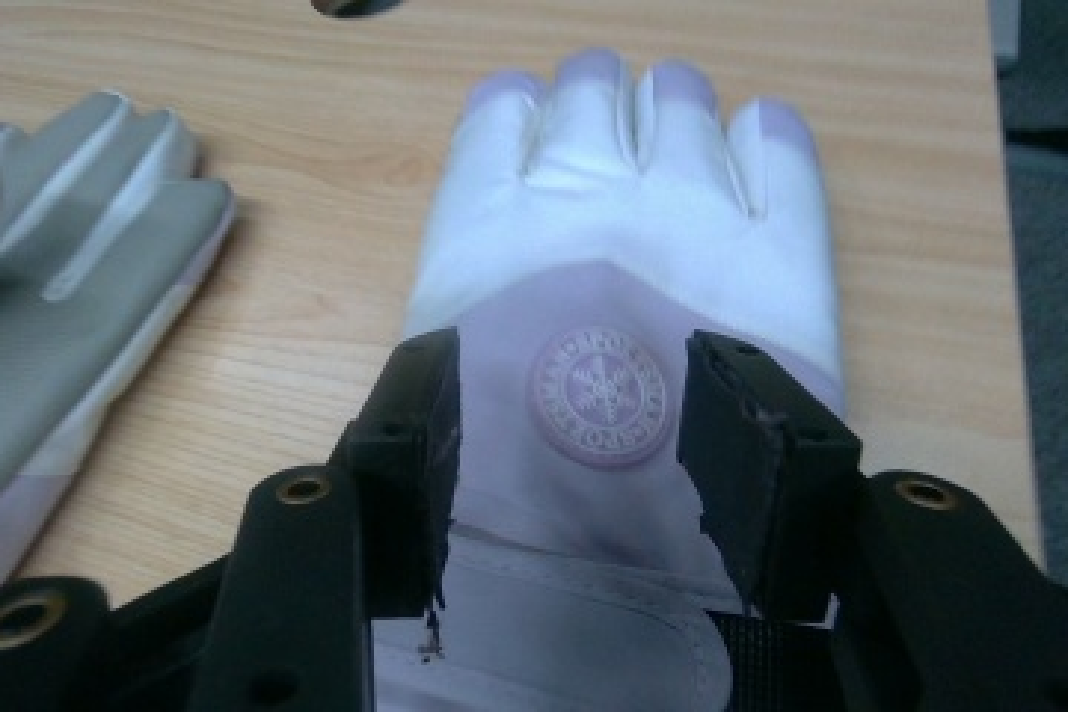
Before I do anything, I need to know how wide the round badge is.
1: 53 mm 2: 28 mm
2: 28 mm
